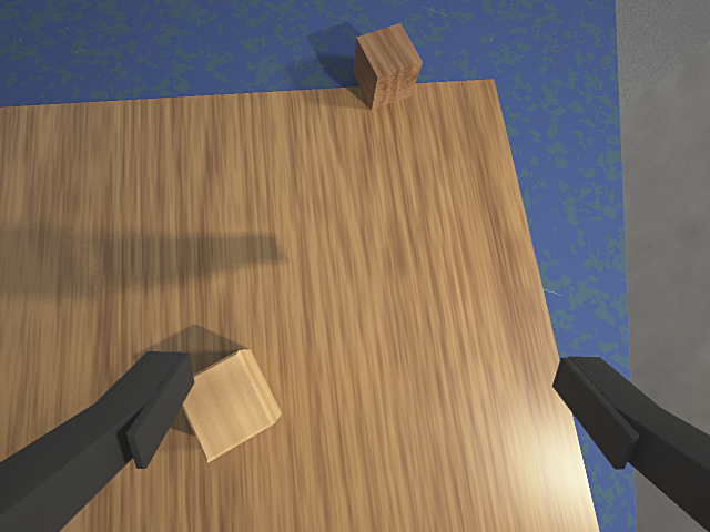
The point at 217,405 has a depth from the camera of 16 centimetres.
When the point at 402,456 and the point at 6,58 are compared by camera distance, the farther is the point at 6,58.
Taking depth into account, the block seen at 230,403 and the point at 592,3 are 35 centimetres apart.
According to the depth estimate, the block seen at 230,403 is 16 centimetres from the camera.
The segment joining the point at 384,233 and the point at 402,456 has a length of 12 centimetres.
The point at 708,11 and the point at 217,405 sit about 212 centimetres from each other.
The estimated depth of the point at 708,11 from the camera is 137 centimetres.
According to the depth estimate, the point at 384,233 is 21 centimetres from the camera.
